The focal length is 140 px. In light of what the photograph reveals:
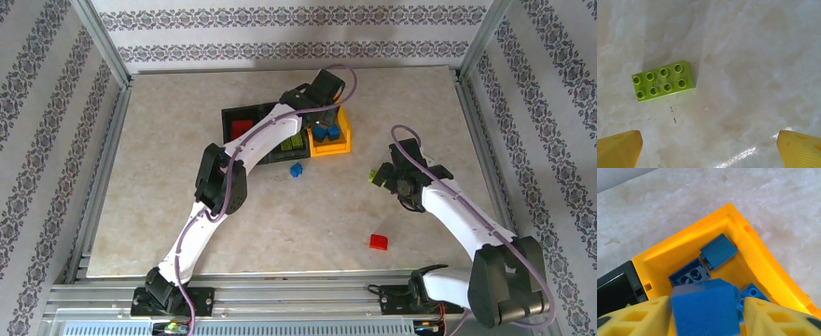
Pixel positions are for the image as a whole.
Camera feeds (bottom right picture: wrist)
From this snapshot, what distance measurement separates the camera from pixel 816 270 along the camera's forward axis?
0.194m

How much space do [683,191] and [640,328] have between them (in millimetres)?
242

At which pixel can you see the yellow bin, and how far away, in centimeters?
[761,263], 13.9 centimeters

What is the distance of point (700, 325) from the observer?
77mm

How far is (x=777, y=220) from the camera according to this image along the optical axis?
22.0 cm

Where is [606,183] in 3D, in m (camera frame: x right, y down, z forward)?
(-0.199, -0.139, 0.271)

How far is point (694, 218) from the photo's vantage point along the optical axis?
23.3 centimetres

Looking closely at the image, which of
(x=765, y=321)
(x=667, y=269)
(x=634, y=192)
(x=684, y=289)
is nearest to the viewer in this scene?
(x=765, y=321)

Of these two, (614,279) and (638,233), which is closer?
(614,279)

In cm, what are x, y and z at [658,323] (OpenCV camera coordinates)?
(-2.4, 3.6, 7.0)

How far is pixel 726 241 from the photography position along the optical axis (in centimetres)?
18.1

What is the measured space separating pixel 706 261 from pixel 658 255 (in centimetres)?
6.6

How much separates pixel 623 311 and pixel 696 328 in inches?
1.55

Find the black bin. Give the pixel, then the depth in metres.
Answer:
[614,288], 0.151 metres

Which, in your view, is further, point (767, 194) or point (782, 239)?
point (767, 194)

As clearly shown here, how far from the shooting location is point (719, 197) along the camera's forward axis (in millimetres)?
240

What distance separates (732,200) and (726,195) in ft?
0.046

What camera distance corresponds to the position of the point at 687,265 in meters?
0.185

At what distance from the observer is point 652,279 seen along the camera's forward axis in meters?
0.134
